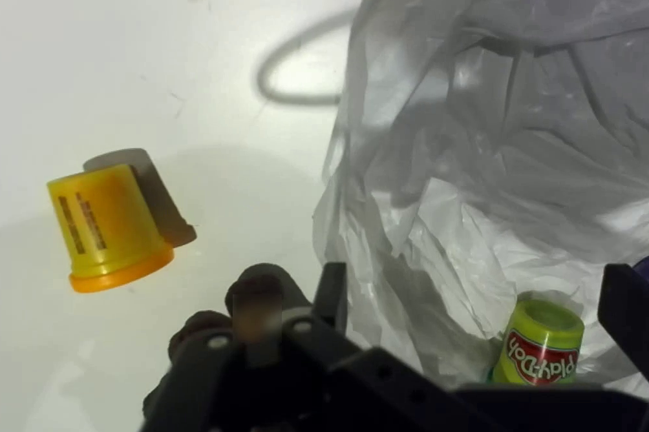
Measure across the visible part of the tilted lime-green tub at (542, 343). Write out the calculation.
Real size ≈ 4.1 cm
Edge pixels: (503, 335), (577, 358)
Apparent size = √((577 - 503)² + (358 - 335)²) = 77 px
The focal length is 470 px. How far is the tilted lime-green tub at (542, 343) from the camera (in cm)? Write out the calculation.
Depth = focal length · real size / apparent size = 470 · 4.1 / 77 = 25.0 cm
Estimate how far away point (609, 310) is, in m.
0.153
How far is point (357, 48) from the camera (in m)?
0.190
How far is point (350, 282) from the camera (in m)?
0.223
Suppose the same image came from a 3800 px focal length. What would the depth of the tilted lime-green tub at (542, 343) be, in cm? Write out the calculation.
Depth = focal length · real size / apparent size = 3800 · 4.1 / 77 = 202.3 cm
